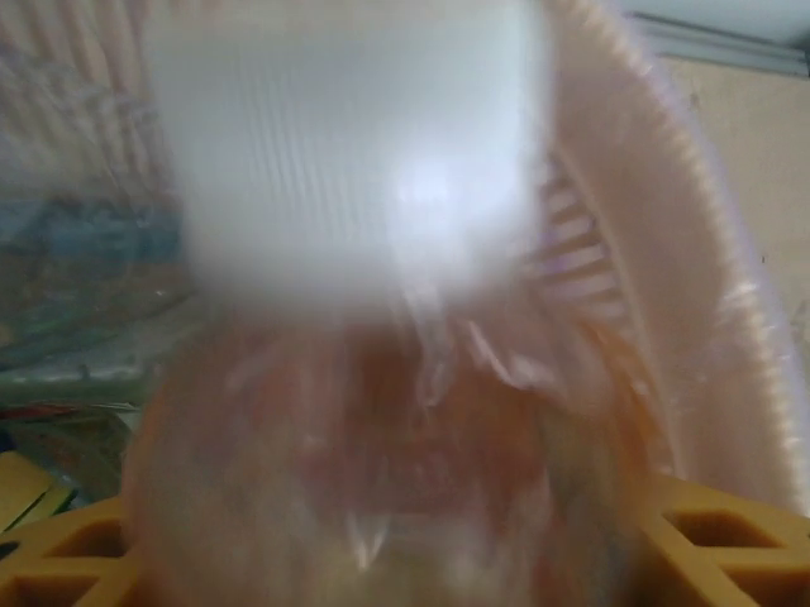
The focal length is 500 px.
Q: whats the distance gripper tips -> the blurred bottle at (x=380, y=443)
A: approx. 33 mm
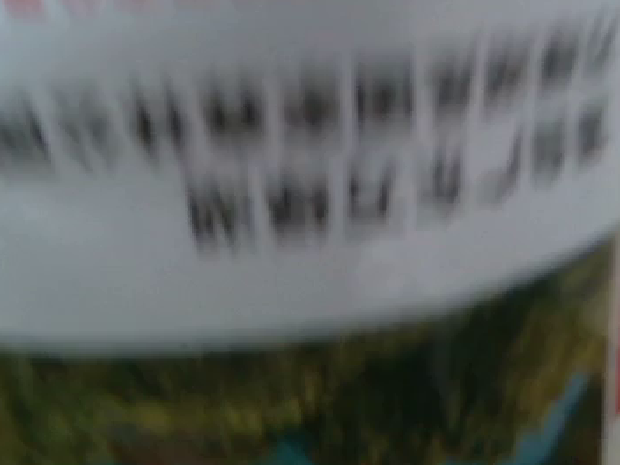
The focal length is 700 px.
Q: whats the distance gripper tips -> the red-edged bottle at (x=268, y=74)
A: approx. 62 mm
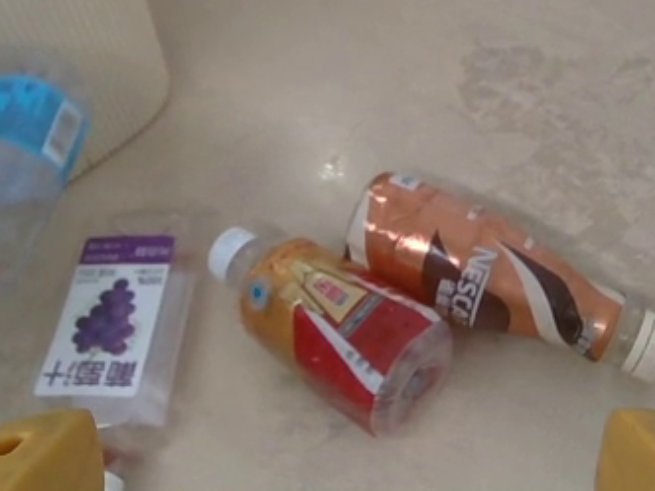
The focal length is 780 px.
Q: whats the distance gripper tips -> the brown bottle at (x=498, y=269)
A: approx. 286 mm
